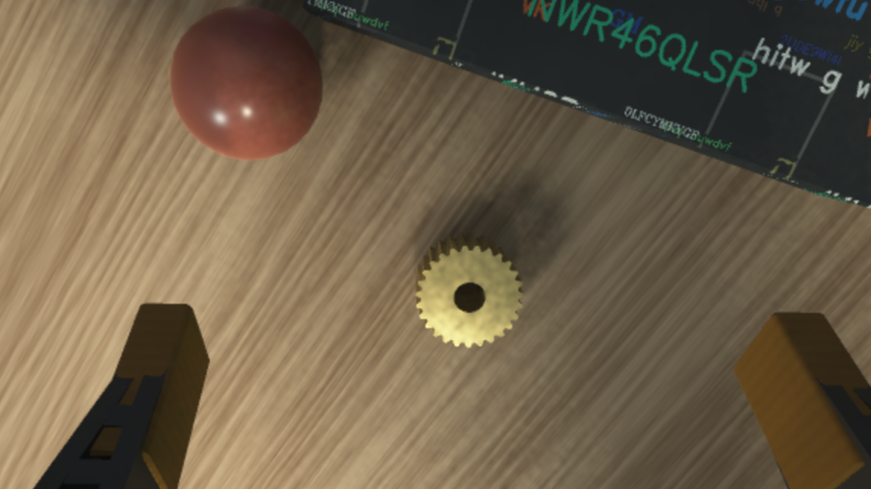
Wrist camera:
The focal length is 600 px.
**Question:** left or right to line up w/ the box located at <631, 5>?
**Answer:** right

**Question:** Tell me if the ball located at <245, 82> is further right than the fingers. Return a boolean.
**Answer:** false

**Question:** closest to fingertips? pixel <800, 63> / the gear located at <476, 306>
**Answer:** the gear located at <476, 306>

**Question:** Need to know: does aligning with pixel <31, 70> require a leftward move of the jaws? Return a boolean.
**Answer:** true

**Question:** Camera distance of the ball located at <245, 82>?
**Answer:** 143 millimeters

**Question:** How far is the box located at <631, 5> in front of your fingers, counting only the gripper's forward direction?
**Answer:** 80 millimeters

